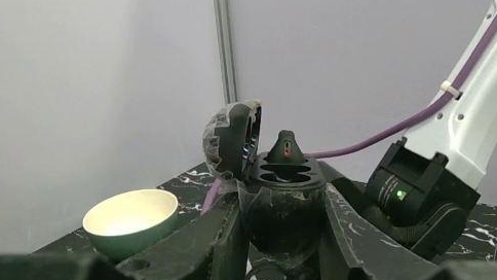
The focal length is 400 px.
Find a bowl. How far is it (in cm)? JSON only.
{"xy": [129, 221], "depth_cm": 70.7}
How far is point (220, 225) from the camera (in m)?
0.100
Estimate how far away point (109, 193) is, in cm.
83.1
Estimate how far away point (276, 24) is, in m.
0.956
